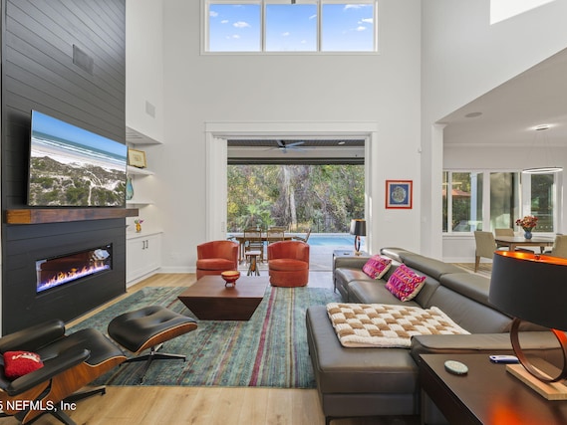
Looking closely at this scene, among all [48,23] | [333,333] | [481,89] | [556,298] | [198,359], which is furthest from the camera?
[481,89]

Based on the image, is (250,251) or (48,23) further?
(250,251)

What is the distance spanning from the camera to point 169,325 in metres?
2.49

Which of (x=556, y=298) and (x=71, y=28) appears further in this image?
(x=71, y=28)

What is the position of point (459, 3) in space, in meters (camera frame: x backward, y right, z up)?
(-4.68, 2.67, 3.17)

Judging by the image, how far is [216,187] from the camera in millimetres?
6225

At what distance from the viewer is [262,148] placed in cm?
925

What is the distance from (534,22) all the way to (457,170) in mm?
4750

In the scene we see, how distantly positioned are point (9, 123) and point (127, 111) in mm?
2111

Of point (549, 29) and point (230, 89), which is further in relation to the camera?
point (230, 89)

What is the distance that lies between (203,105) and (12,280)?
14.3 ft

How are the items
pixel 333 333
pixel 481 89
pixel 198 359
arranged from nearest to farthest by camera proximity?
pixel 333 333 < pixel 198 359 < pixel 481 89

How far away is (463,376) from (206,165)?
18.0ft

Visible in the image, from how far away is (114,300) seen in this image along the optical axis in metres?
4.48

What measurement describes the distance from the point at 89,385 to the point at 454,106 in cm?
557

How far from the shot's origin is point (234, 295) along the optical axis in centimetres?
339

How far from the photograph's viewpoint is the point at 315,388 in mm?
2300

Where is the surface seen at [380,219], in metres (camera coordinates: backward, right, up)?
(-6.21, 1.94, -0.14)

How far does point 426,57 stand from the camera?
582 centimetres

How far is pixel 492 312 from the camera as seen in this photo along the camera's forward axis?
7.05 ft

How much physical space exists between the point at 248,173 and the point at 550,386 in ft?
39.7

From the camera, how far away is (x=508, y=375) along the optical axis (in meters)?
1.45

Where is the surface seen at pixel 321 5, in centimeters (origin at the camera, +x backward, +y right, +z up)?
(-625, 76, 418)
